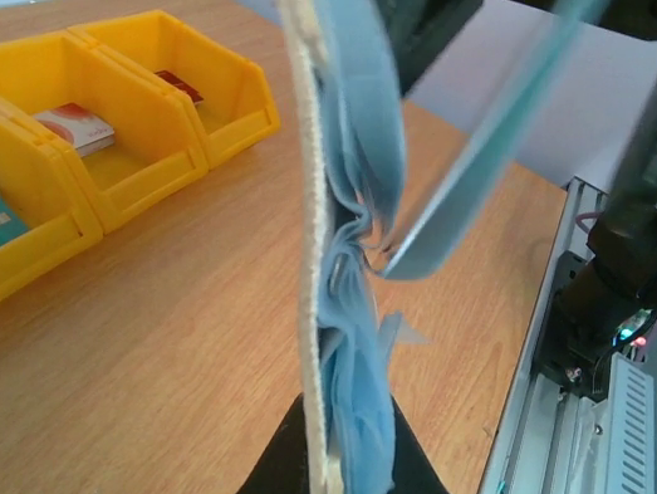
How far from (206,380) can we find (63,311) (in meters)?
0.111

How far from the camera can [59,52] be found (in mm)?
445

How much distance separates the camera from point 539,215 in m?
0.631

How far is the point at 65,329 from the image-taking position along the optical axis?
0.336 metres

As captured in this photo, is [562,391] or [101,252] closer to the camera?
[101,252]

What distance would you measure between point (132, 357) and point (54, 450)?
0.234ft

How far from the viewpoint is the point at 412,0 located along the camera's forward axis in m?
0.087

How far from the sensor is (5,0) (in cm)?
61.7

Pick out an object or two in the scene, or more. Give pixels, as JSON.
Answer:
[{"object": "yellow three-compartment tray", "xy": [143, 167]}]

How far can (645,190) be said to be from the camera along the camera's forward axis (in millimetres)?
75

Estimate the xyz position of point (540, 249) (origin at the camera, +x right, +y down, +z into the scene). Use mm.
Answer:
(253, 3, 579)

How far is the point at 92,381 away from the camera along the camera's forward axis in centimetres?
31.9

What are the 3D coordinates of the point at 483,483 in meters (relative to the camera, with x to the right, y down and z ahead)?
(0.112, 0.171, 0.351)

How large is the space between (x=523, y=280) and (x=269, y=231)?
0.278m

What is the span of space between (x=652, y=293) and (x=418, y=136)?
0.363m

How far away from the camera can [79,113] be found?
1.530 feet

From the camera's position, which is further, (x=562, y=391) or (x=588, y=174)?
(x=588, y=174)

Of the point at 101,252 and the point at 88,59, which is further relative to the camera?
the point at 88,59
